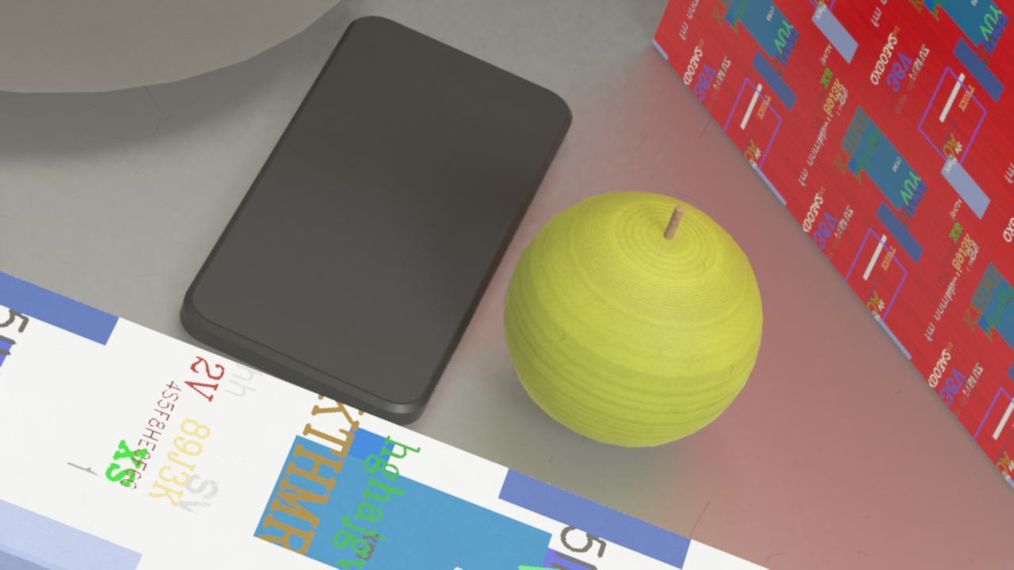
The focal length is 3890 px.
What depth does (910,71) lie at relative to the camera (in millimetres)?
1039

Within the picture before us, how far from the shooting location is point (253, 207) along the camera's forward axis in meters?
1.028

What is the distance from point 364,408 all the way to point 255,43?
0.403 ft

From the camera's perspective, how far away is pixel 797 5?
1072mm

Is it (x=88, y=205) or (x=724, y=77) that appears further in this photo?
(x=724, y=77)

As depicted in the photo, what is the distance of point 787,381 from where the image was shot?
1.049m

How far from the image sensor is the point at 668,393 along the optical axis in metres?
0.978

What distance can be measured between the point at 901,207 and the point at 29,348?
355mm

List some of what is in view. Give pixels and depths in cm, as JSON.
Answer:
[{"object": "phone", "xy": [378, 220], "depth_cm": 103.7}]

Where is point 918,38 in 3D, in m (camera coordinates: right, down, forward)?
(0.109, -0.066, 1.033)

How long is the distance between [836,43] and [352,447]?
33.1cm

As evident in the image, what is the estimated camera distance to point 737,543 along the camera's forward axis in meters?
1.002

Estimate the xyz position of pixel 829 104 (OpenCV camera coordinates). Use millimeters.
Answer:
(89, -50, 1070)

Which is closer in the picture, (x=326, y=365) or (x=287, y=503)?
(x=287, y=503)

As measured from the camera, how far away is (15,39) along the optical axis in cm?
104.2

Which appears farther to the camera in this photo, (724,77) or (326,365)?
(724,77)

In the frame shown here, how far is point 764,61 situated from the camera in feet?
3.576

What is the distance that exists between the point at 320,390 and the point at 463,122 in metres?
0.113
